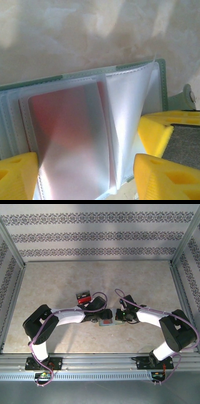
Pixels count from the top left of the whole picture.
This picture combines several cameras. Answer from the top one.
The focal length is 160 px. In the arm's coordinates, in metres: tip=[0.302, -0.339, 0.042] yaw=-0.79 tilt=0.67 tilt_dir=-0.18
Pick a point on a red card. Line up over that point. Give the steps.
Red card: pixel (66, 125)
Spot straight below the gripper: (75, 153)
Gap right in the picture ≈ -0.006 m
Gap up in the picture ≈ 0.018 m
Picture right, in the arm's axes = (cos(yaw), sin(yaw)) = (cos(-0.79), sin(-0.79)) = (0.704, -0.710)
Picture up, in the arm's axes = (-sin(yaw), cos(yaw)) = (0.710, 0.704)
Move = gap right × picture right + gap up × picture up = -0.006 × (0.704, -0.710) + 0.018 × (0.710, 0.704) = (0.009, 0.017) m
Goal = tip + move = (0.302, -0.339) + (0.009, 0.017) = (0.311, -0.322) m
Length of the move = √(0.009² + 0.017²) = 0.019 m
Already lined up (within 0.02 m)? 0.019 < 0.02, so yes
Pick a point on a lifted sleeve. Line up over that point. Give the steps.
Lifted sleeve: pixel (129, 104)
Spot straight below the gripper: (75, 153)
Gap right in the picture ≈ 0.047 m
Gap up in the picture ≈ 0.028 m
Picture right, in the arm's axes = (cos(yaw), sin(yaw)) = (cos(-0.79), sin(-0.79)) = (0.704, -0.710)
Picture up, in the arm's axes = (-sin(yaw), cos(yaw)) = (0.710, 0.704)
Move = gap right × picture right + gap up × picture up = 0.047 × (0.704, -0.710) + 0.028 × (0.710, 0.704) = (0.053, -0.014) m
Goal = tip + move = (0.302, -0.339) + (0.053, -0.014) = (0.355, -0.353) m
Length of the move = √(0.053² + (-0.014)²) = 0.055 m
Already lined up (within 0.02 m)? 0.055 ≥ 0.02, so no
